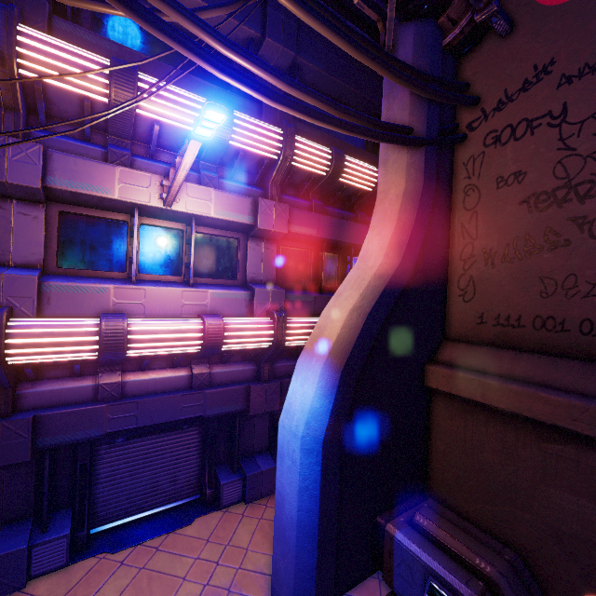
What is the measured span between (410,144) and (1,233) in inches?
297

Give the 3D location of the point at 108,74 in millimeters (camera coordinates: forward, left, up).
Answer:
(5273, 3354, 3947)

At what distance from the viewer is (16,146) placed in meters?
4.95

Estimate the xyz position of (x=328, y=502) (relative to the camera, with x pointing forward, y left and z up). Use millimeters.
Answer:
(4730, -480, -3245)

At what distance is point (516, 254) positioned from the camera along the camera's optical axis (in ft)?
18.8

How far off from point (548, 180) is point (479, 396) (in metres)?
4.12

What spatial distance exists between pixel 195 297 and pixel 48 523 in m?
5.07

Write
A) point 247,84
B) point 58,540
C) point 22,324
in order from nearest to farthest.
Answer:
1. point 247,84
2. point 22,324
3. point 58,540

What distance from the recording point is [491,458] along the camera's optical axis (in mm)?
5594

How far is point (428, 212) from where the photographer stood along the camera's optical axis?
234 inches

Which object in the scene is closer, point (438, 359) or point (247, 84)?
point (247, 84)

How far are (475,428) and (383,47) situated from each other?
8413 millimetres

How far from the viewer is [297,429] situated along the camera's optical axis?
482 centimetres

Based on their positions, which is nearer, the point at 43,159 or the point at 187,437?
the point at 43,159

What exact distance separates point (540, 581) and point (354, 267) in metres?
6.14

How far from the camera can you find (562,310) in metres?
5.15

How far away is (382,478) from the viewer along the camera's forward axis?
229 inches

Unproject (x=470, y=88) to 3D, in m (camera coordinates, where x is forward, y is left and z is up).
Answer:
(6.57, -3.81, 4.61)

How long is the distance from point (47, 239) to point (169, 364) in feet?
11.3

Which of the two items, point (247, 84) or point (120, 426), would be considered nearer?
point (247, 84)

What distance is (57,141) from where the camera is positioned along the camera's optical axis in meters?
5.55

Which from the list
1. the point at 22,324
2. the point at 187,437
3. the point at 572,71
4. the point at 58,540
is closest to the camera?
the point at 22,324

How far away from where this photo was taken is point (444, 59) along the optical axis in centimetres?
650
